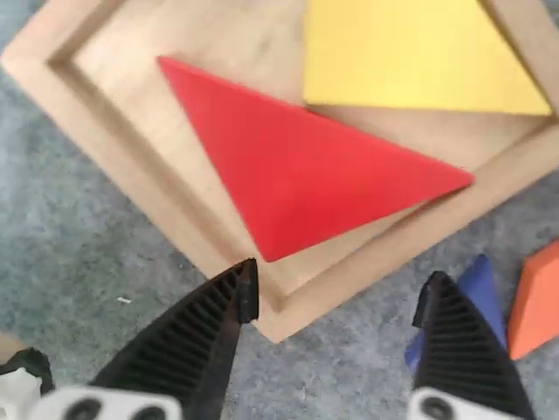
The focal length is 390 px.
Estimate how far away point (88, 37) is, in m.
0.112
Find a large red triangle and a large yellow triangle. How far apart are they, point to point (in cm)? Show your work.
Large red triangle: pixel (298, 166), depth: about 11.6 cm
Large yellow triangle: pixel (410, 52), depth: about 10.6 cm
Difference across the image: about 4.2 cm
Depth difference = 11.6 - 10.6 = 1.0 cm
Straight-line distance = sqrt(difference across the image^2 + depth difference^2) = sqrt(4.2^2 + 1.0^2) = 4.3 cm
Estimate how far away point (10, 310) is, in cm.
14.8
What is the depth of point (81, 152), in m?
0.127
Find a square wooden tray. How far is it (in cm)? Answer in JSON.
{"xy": [79, 97], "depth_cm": 11.4}
